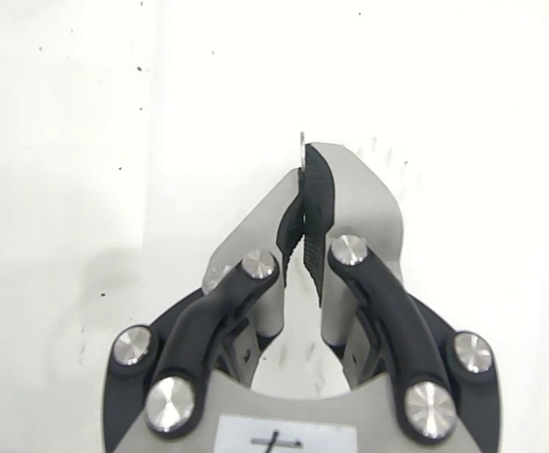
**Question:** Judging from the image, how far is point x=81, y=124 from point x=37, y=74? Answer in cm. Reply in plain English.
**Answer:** That's roughly 4.4cm.

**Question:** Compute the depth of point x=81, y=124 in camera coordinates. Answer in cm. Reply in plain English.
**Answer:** About 19.6cm from the camera.

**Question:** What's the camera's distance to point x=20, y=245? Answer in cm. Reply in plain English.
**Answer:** I'd estimate 18.9cm.

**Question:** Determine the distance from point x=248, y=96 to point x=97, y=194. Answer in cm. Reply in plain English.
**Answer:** About 10.4cm.

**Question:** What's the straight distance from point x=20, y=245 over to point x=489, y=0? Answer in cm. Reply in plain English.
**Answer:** It's about 35.7cm.

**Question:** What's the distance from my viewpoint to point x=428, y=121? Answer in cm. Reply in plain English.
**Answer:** It's roughly 21.6cm from the lens.

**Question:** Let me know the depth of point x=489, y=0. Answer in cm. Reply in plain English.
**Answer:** Roughly 23.3cm.

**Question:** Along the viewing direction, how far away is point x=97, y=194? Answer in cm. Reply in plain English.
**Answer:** Somewhere near 19.4cm.

